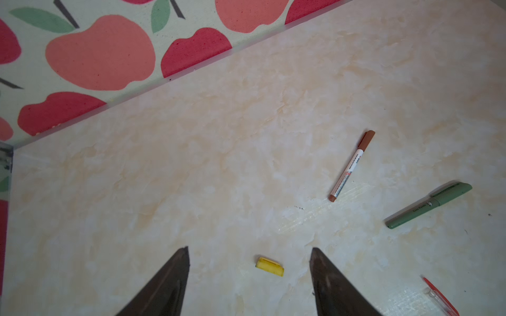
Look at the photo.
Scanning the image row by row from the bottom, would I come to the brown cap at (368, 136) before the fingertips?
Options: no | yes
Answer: no
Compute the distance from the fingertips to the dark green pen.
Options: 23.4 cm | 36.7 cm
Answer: 36.7 cm
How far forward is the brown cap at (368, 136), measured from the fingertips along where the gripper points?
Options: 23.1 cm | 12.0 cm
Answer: 23.1 cm
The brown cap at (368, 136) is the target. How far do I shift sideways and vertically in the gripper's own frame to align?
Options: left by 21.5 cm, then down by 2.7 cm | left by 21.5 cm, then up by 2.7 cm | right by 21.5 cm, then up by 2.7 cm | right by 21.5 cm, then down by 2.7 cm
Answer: right by 21.5 cm, then down by 2.7 cm
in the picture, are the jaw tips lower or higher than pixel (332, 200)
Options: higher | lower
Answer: lower
